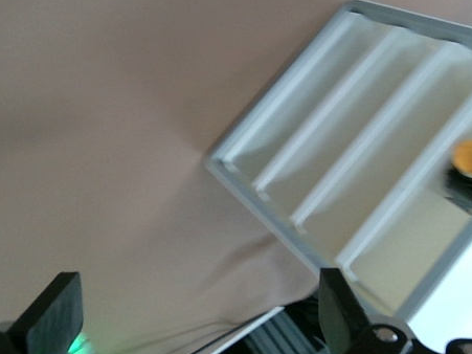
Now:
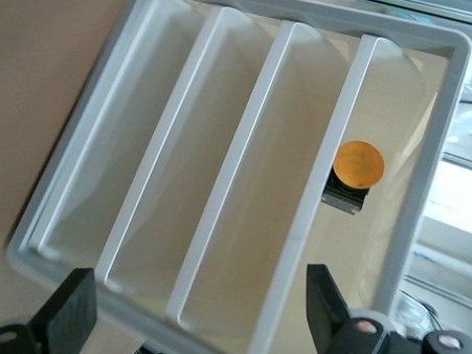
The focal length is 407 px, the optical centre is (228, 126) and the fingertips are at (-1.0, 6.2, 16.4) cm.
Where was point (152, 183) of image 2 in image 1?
[306, 146]
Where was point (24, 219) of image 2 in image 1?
[220, 141]
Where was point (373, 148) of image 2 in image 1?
out of view
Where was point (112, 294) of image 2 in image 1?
[260, 200]
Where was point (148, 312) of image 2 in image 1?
[279, 215]
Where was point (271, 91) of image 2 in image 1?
[418, 94]
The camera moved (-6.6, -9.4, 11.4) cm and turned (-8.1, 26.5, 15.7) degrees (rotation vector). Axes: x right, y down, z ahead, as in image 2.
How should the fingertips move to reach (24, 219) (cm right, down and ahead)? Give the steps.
Same point in image 1: (220, 141)
Lens distortion: small
Without the rotation = (220, 141) rotated by (8.1, -26.5, -15.7) degrees = (14, 111)
Shift in y = 111 − 219 = -108 px
Pixels from centre = 111 − 126 = -15 px
Depth = (focal length × move down − pixels from centre × move ahead) / shift = (407 × (-9.4) − (-15) × 11.4) / (-108) = (-3825.8 − (-171)) / (-108) = -3654.8 / (-108) = 33.8 cm
Right of the camera = (x − centre x) × depth / focal length = (24 − 228) × 33.8 / 407 = -16.9 cm
Down from the camera = (y − centre y) × depth / focal length = (219 − 126) × 33.8 / 407 = 7.7 cm
Offset = (right, down, depth) − fingertips = (-16.9, 7.7, 33.8) − (-1.0, 6.2, 16.4) = (-15.9, 1.5, 17.4) cm
Would closing now pinch that exact spot? no
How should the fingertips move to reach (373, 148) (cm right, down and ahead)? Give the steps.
Same point in image 1: out of view, so can't triangulate
Estimated depth ≈ 31.2 cm
Right of the camera = (x − centre x) × depth / focal length = (373 − 228) × 31.2 / 407 = 11.1 cm
Down from the camera = (y − centre y) × depth / focal length = (148 − 126) × 31.2 / 407 = 1.7 cm
Offset = (right, down, depth) − fingertips = (11.1, 1.7, 31.2) − (-1.0, 6.2, 16.4) = (12.1, -4.5, 14.8) cm
Would closing now pinch that exact spot? no
